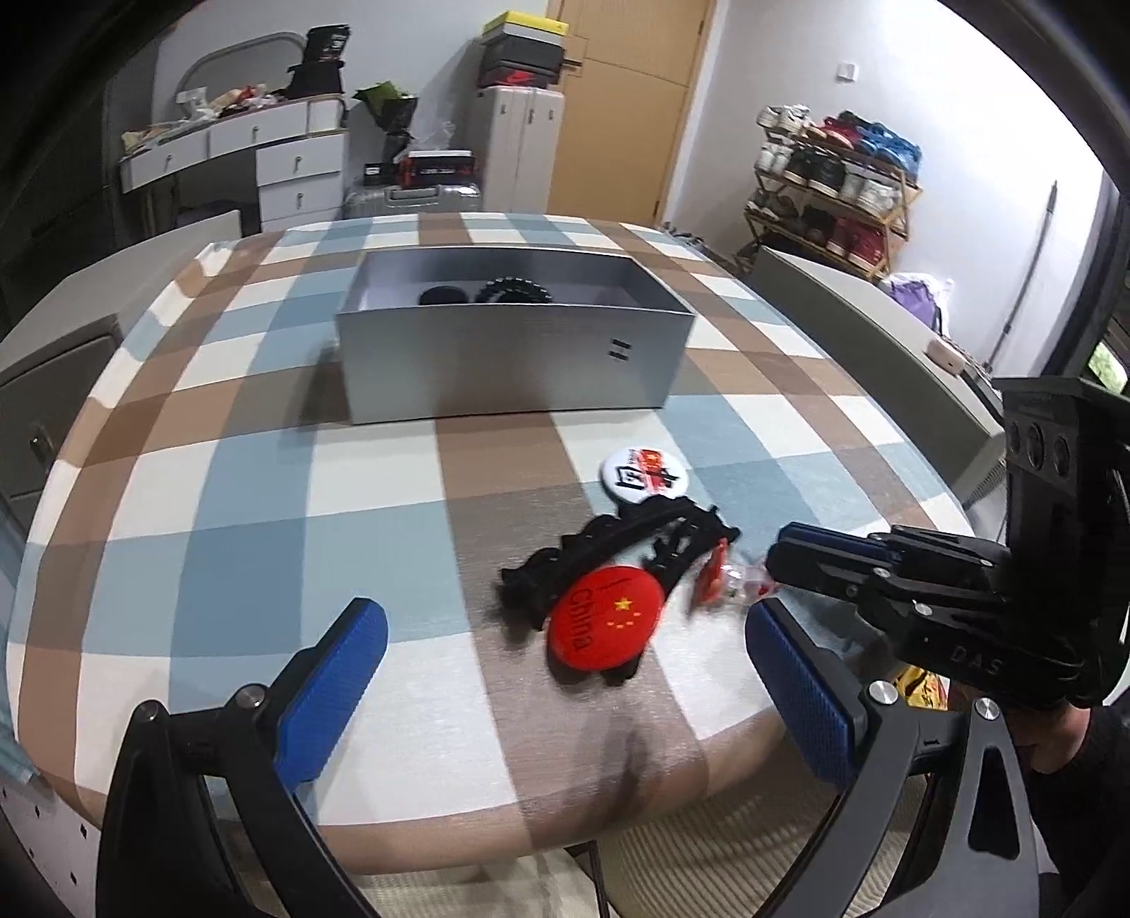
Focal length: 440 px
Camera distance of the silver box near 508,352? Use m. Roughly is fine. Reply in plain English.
0.20m.
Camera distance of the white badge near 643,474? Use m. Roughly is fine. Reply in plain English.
0.21m.
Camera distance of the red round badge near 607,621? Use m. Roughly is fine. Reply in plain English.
0.14m.
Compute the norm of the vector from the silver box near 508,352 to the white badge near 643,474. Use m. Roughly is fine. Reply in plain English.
Estimated: 0.09m.
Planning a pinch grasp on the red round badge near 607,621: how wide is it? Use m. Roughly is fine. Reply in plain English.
It's about 0.04m across.
